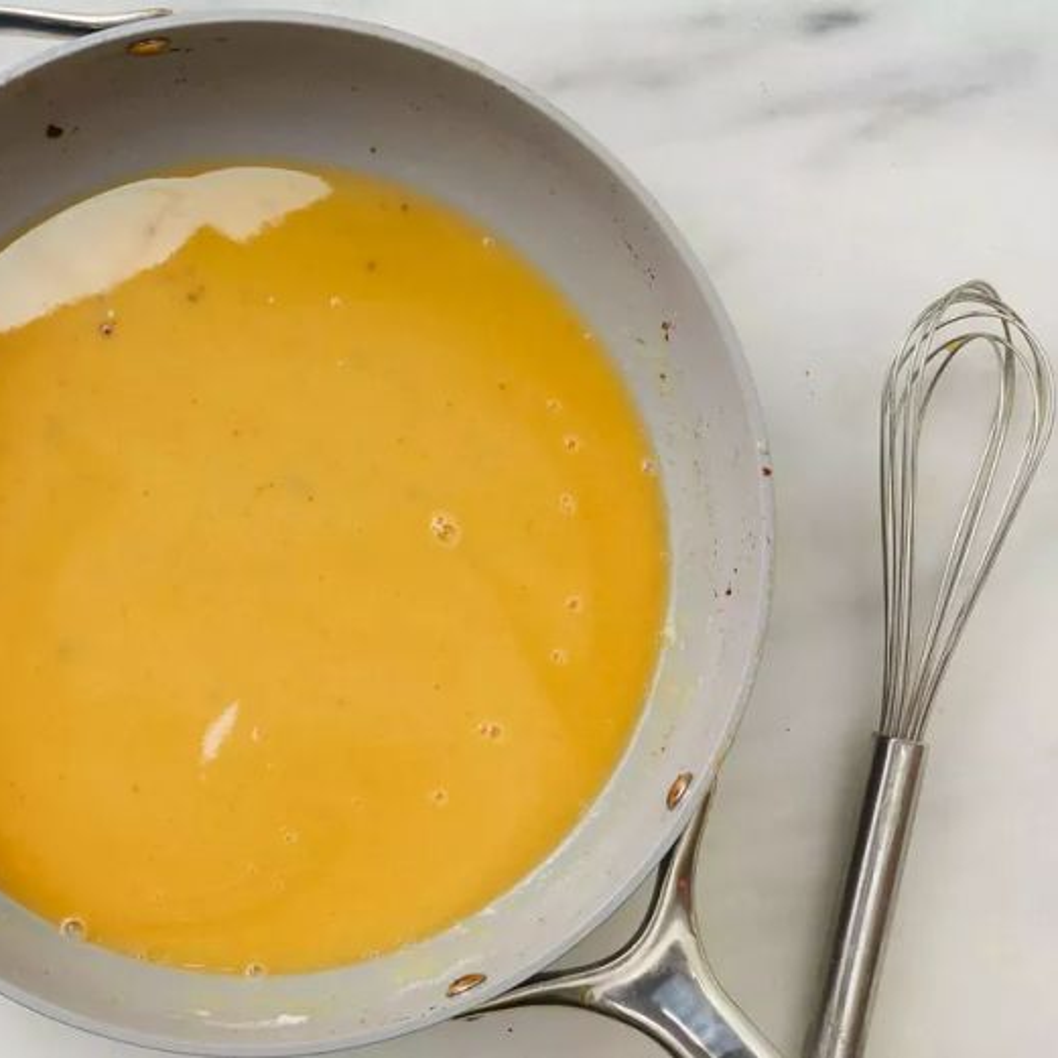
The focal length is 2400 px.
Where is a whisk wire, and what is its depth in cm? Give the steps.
Pixel: (971, 518)
Opposite edges: (906, 738), (983, 283)
Apparent size = √((983 - 906)² + (738 - 283)²) = 461 px
True size ≈ 12.1 cm
Depth = focal length × true size / apparent size = 2400 × 12.1 / 461 = 63.0 cm
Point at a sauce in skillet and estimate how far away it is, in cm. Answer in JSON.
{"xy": [252, 569], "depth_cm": 61.6}
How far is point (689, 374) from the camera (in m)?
0.608
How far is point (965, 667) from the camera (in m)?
0.634
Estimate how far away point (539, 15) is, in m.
0.633
